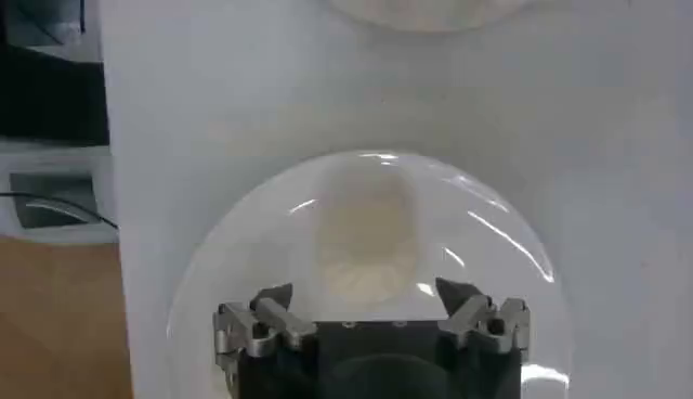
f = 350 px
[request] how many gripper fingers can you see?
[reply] two
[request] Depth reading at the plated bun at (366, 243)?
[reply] 28.9 cm
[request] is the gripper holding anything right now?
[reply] no, it looks open and empty
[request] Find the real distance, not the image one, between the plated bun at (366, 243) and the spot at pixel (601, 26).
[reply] 28.1 cm
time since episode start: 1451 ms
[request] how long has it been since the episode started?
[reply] 1451 ms
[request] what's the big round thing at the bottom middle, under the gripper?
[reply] it's a shiny white plate.
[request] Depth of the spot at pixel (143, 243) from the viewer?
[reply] 28.7 cm
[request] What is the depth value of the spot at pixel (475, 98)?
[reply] 30.2 cm
